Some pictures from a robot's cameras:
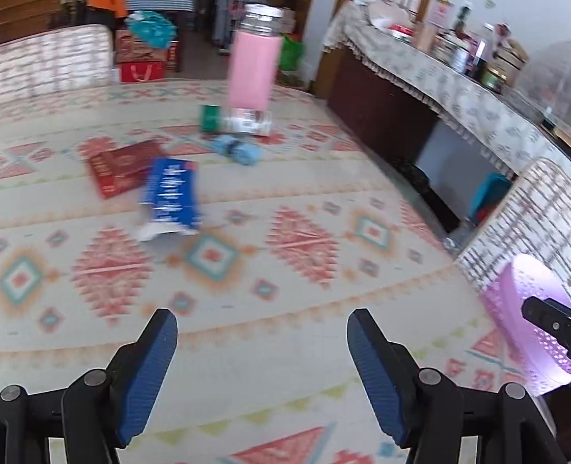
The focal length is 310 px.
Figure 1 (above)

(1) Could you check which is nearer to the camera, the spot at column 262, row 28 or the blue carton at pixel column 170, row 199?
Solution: The blue carton at pixel column 170, row 199
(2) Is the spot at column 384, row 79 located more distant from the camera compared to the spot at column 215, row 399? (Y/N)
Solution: Y
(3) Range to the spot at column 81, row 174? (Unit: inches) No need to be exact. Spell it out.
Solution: Twelve inches
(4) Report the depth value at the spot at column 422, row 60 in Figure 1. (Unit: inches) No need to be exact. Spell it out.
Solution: Forty-one inches
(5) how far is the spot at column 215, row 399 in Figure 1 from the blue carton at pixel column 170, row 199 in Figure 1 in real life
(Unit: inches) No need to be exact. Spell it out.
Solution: Seven inches
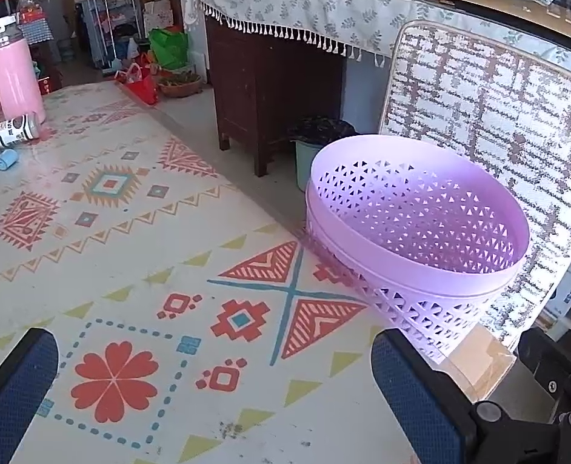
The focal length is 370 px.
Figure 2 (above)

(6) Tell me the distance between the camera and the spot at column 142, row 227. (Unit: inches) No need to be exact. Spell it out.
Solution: Eleven inches
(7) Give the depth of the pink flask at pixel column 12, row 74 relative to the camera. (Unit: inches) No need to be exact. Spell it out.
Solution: Sixteen inches
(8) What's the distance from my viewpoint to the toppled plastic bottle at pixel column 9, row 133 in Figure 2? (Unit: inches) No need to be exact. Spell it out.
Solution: Fifteen inches
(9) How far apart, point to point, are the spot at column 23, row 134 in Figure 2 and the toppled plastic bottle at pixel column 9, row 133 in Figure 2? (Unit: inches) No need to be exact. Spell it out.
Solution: One inch
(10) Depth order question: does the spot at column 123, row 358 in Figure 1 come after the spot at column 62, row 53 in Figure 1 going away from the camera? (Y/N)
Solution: N
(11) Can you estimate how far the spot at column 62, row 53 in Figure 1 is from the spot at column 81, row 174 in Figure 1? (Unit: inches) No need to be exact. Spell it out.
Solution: Fourteen inches
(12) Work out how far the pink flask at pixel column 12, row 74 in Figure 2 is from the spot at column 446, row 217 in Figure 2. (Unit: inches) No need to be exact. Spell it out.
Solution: Twenty-four inches
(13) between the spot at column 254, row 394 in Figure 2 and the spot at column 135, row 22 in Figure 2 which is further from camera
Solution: The spot at column 135, row 22 in Figure 2
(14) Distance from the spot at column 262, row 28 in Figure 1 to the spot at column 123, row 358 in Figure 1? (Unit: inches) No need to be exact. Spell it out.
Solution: Seventeen inches
